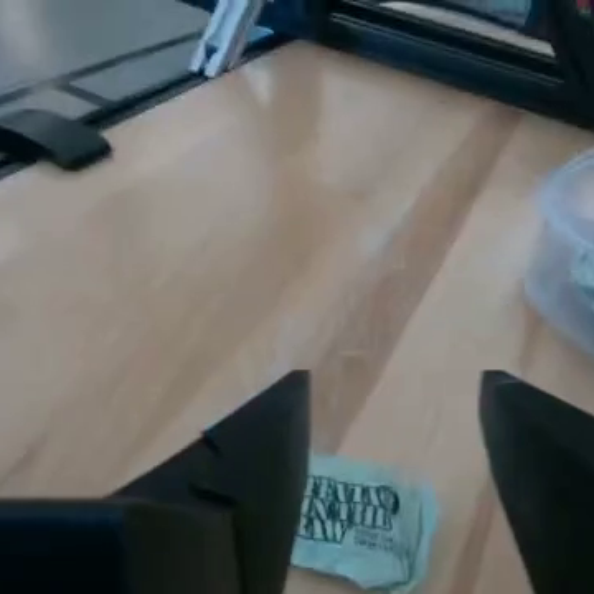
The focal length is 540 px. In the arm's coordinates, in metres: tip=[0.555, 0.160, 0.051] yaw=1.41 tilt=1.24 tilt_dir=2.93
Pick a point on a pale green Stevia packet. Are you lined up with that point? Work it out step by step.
Pale green Stevia packet: pixel (367, 512)
Going straight down, the gripper lands at: (356, 514)
Gap right in the image ~ 0.004 m
Gap up in the image ~ 0.002 m
Image right, in the arm's axes = (cos(yaw), sin(yaw)) = (cos(1.41), sin(1.41)) = (0.160, 0.987)
Image up, in the arm's axes = (-sin(yaw), cos(yaw)) = (-0.987, 0.160)
Move = gap right * image right + gap up * image up = 0.004 * (0.160, 0.987) + 0.002 * (-0.987, 0.160) = (-0.001, 0.004) m
New position = tip + move = (0.555, 0.160) + (-0.001, 0.004) = (0.554, 0.164) m
Distance to move = sqrt((-0.001)**2 + 0.004**2) = 0.004 m
Lined up (within 0.02 m)? 0.004 < 0.02, so yes
